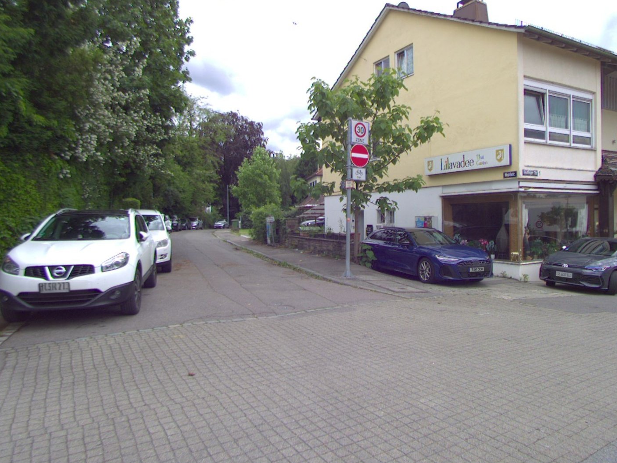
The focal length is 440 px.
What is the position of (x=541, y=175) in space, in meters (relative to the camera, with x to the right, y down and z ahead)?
(7.08, -1.63, 13.05)

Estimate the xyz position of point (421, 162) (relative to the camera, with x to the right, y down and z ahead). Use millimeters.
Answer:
(4240, -2476, 16244)

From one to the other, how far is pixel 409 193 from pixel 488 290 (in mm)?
7118

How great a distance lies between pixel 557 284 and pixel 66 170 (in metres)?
13.4

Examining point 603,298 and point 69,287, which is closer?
point 69,287

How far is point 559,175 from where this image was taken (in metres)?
13.5

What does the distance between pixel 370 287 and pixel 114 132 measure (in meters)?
9.10

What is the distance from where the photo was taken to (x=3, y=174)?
859 cm

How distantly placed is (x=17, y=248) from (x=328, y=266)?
26.3 feet

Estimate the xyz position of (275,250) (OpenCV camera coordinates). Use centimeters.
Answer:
(-132, 77, 1800)

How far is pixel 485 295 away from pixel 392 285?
2026 mm

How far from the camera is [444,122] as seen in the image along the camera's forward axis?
12.2m

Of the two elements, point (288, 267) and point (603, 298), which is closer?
point (603, 298)

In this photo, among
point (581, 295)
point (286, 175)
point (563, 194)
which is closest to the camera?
point (581, 295)

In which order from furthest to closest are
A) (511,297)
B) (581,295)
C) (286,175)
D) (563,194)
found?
1. (286,175)
2. (563,194)
3. (581,295)
4. (511,297)

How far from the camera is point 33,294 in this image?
232 inches

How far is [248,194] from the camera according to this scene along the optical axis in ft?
148

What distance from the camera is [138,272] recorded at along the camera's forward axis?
6.80 meters

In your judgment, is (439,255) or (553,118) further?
(553,118)

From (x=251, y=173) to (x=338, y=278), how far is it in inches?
1384

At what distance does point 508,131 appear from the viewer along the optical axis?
508 inches

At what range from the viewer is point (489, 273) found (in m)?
11.2

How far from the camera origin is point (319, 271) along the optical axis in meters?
11.9
